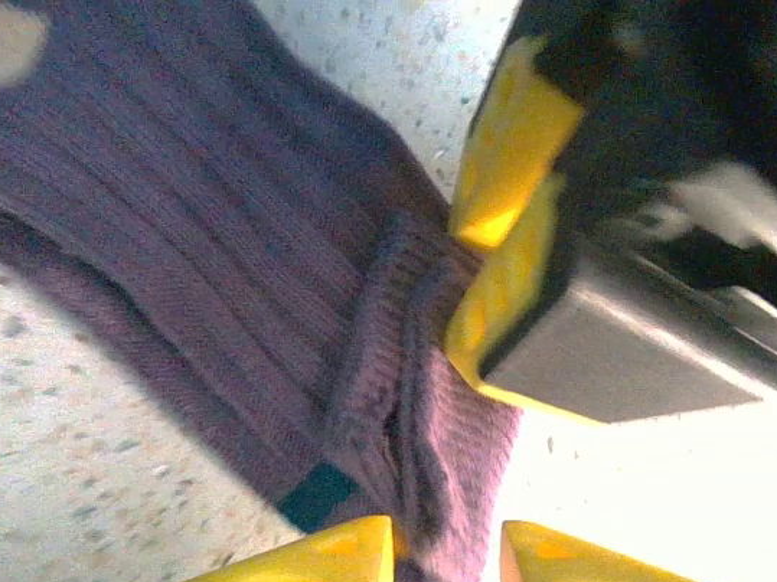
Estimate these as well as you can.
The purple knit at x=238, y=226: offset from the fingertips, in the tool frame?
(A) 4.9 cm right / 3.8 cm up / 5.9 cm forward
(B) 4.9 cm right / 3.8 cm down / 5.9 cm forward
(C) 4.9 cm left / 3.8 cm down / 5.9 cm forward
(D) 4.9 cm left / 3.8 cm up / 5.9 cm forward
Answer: (D) 4.9 cm left / 3.8 cm up / 5.9 cm forward
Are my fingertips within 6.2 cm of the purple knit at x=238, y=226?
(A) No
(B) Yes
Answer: (A) No
